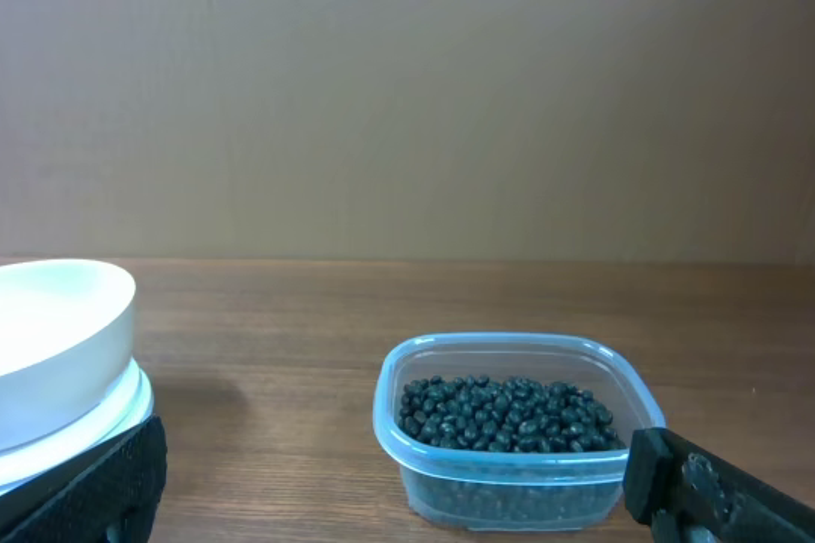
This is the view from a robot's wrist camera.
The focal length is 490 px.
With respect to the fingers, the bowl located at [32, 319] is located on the left.
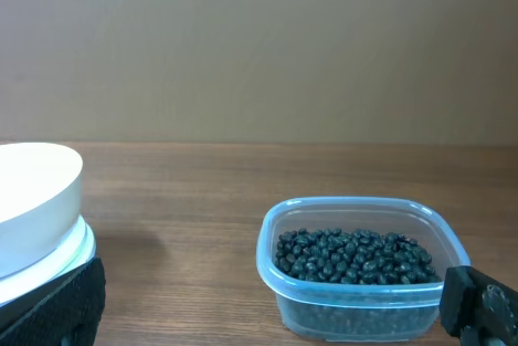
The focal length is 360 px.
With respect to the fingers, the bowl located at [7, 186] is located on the left.
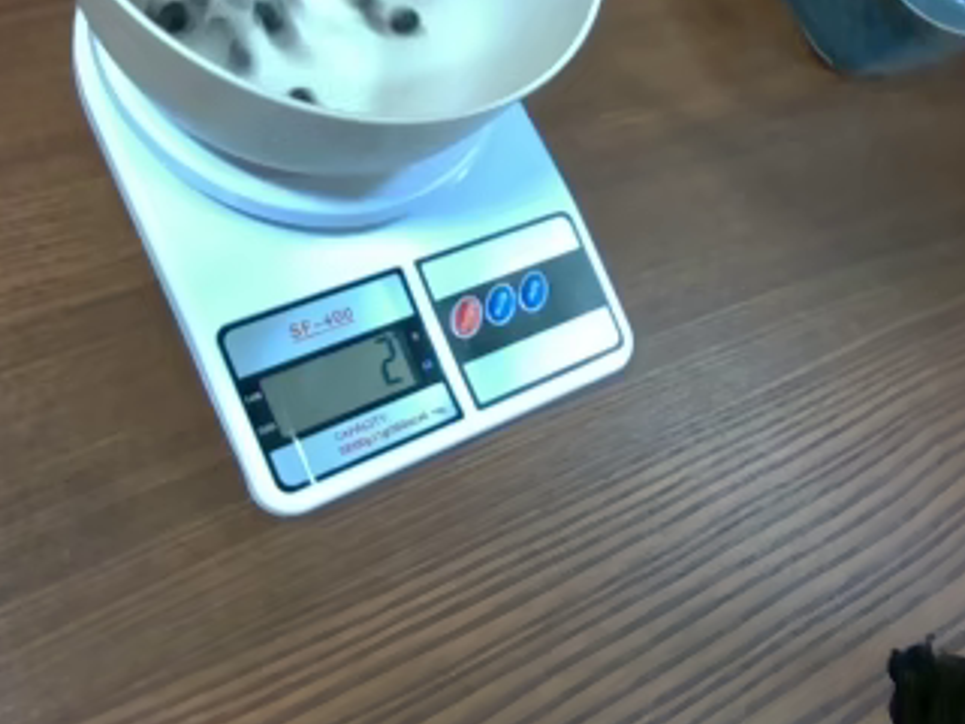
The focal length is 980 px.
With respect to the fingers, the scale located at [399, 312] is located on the left.
